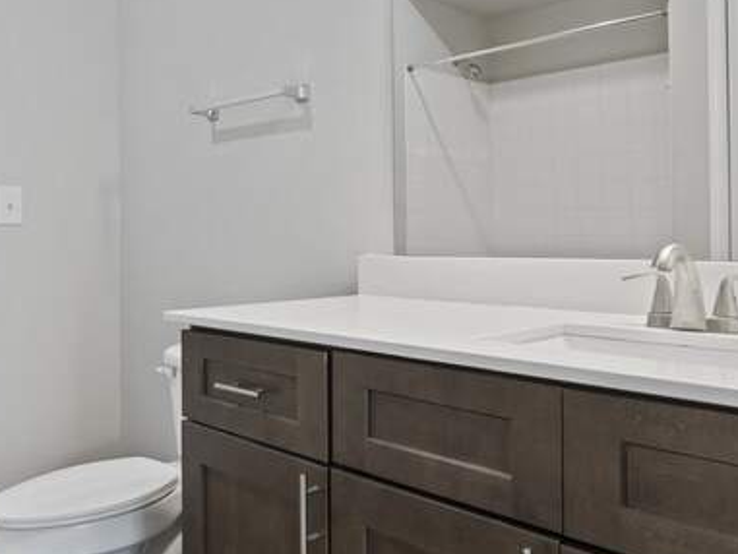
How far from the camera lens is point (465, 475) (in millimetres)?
989

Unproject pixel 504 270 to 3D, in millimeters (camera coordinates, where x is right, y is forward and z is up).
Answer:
(281, 1585, 14)

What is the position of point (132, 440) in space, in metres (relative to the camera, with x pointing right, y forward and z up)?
(-0.81, 2.69, -0.56)

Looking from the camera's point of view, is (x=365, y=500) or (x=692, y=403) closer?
(x=692, y=403)

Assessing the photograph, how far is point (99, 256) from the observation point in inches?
105

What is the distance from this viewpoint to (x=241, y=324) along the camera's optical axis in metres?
1.33

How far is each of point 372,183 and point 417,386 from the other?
0.92m

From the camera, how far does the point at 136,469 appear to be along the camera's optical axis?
1949 mm

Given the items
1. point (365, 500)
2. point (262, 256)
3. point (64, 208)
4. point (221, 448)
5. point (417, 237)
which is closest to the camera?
point (365, 500)

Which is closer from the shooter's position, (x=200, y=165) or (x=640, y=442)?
(x=640, y=442)

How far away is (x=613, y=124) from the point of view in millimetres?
1452

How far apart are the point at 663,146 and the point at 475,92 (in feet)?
1.46

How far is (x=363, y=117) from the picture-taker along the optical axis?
6.22 ft

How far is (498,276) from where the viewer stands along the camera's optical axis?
160 cm

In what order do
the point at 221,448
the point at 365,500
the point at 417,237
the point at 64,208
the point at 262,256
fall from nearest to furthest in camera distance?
the point at 365,500 < the point at 221,448 < the point at 417,237 < the point at 262,256 < the point at 64,208

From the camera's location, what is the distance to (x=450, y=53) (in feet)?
5.64

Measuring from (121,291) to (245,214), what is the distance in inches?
30.1

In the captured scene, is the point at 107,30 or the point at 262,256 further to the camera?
the point at 107,30

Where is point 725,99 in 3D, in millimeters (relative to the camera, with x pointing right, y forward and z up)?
(614, 1308, 305)

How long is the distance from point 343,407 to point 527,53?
2.81ft

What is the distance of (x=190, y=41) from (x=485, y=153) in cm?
118

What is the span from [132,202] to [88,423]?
2.52 ft

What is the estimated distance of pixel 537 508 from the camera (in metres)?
0.91
